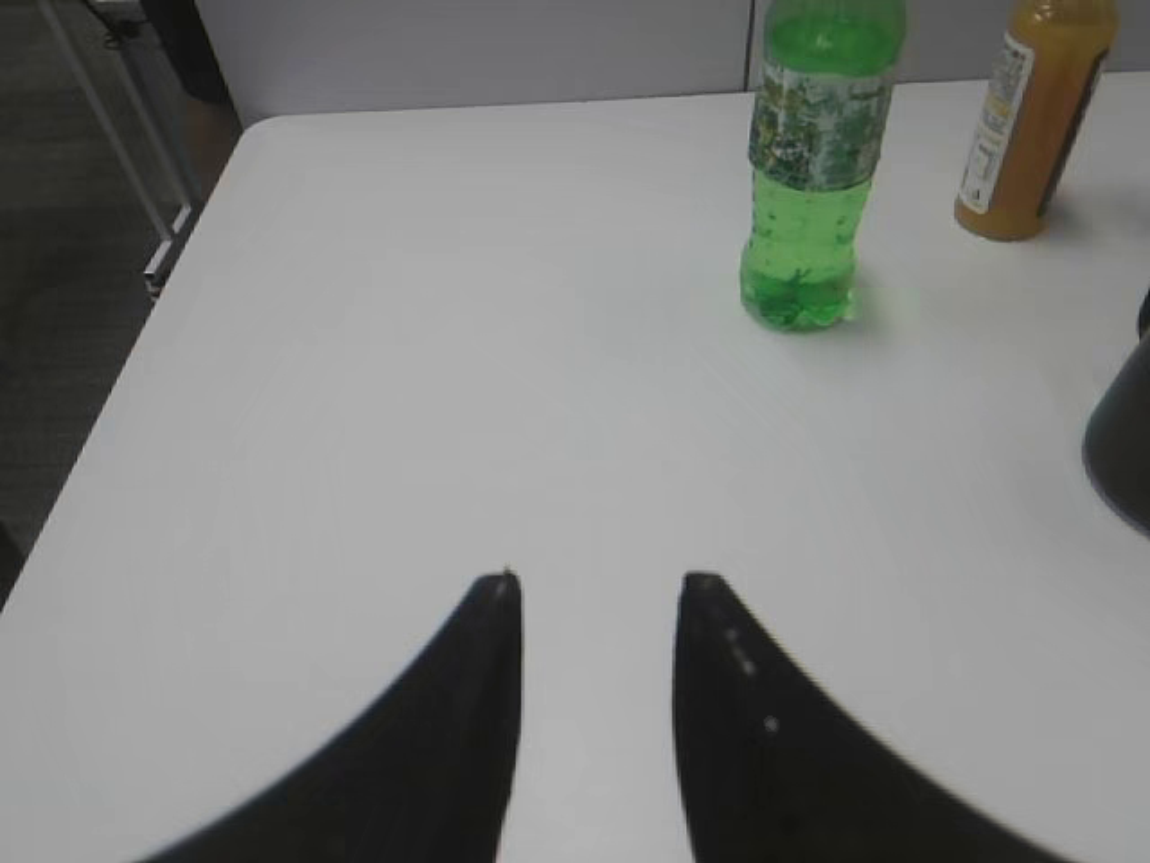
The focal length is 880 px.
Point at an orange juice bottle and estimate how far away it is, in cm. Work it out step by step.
Location: (1048, 67)
Edge pixels: (987, 95), (1076, 129)
Apparent size = √((1076 - 987)² + (129 - 95)²) = 95 px
Actual size ≈ 4.8 cm
Depth = focal length × actual size / apparent size = 880 × 4.8 / 95 = 44.5 cm
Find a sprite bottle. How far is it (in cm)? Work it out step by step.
Location: (829, 49)
Edge pixels: (750, 153), (875, 169)
Apparent size = √((875 - 750)² + (169 - 153)²) = 126 px
Actual size ≈ 5.7 cm
Depth = focal length × actual size / apparent size = 880 × 5.7 / 126 = 39.8 cm
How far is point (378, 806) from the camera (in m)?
0.067
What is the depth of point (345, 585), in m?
0.376
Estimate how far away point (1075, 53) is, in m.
0.432
